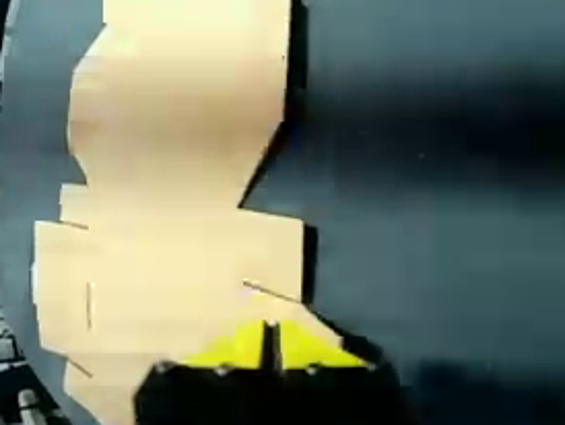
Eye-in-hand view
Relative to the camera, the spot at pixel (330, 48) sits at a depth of 18.4 centimetres.
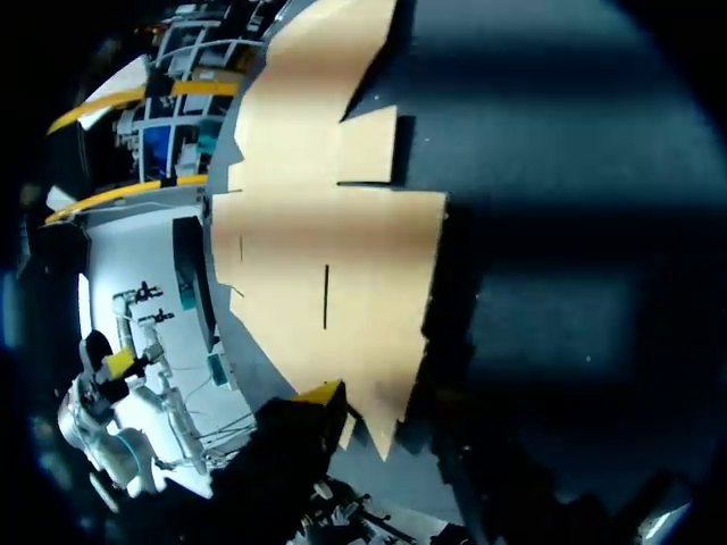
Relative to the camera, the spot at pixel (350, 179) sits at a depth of 11.6 centimetres.
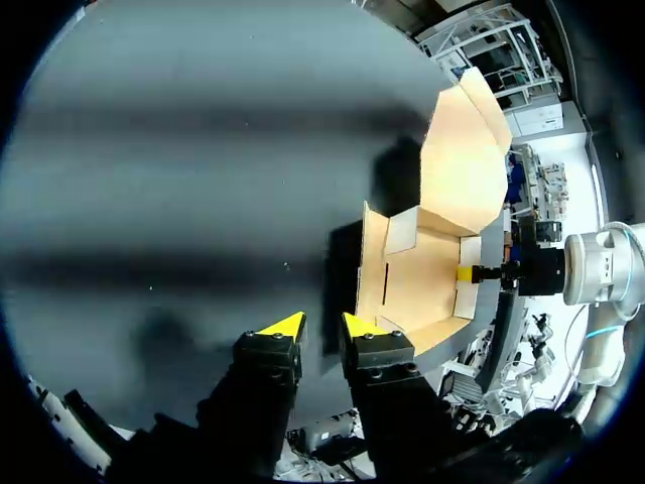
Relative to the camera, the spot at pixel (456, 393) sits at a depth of 123.8 centimetres.
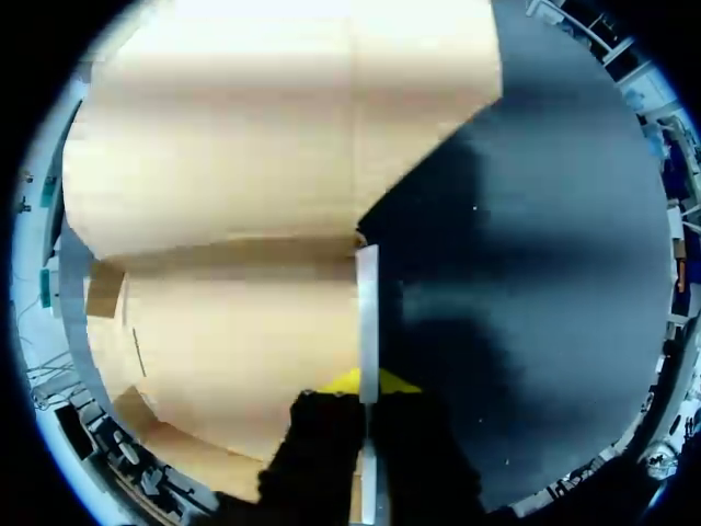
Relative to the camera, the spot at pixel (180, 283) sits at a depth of 11.1 centimetres.
